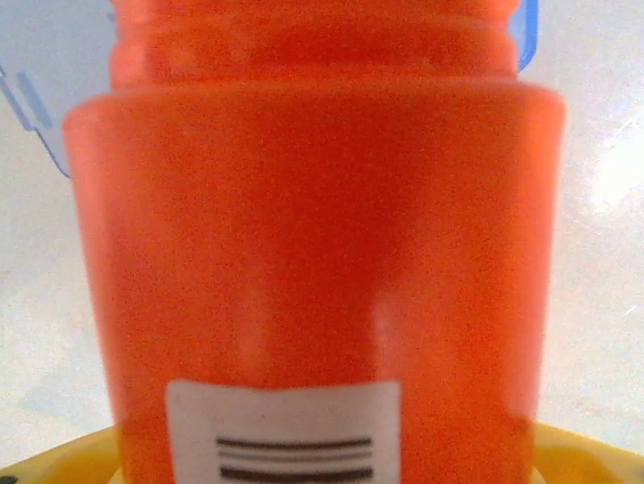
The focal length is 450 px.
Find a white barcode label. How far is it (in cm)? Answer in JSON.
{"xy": [286, 460], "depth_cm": 4.9}
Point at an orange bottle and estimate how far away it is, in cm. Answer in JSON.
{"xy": [315, 168], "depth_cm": 4.3}
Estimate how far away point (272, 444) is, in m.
0.05
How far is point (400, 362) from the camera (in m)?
0.05
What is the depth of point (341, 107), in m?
0.04
